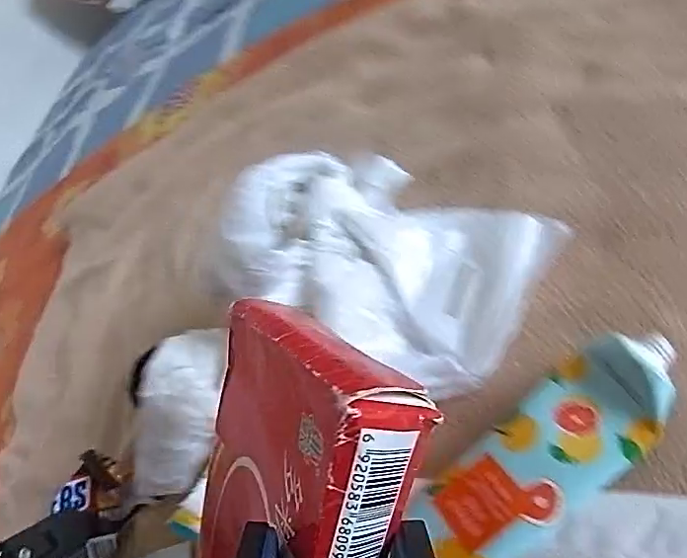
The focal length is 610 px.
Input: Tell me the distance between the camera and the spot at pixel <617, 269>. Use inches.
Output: approximately 7.6 inches
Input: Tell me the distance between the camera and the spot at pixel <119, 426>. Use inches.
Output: approximately 11.3 inches
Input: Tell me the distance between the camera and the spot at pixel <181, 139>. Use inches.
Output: approximately 16.9 inches
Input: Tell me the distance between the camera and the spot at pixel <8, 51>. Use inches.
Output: approximately 42.3 inches
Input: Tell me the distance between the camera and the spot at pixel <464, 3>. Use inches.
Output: approximately 13.4 inches
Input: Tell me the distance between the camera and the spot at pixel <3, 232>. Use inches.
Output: approximately 27.3 inches
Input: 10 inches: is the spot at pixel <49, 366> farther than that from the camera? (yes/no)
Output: yes
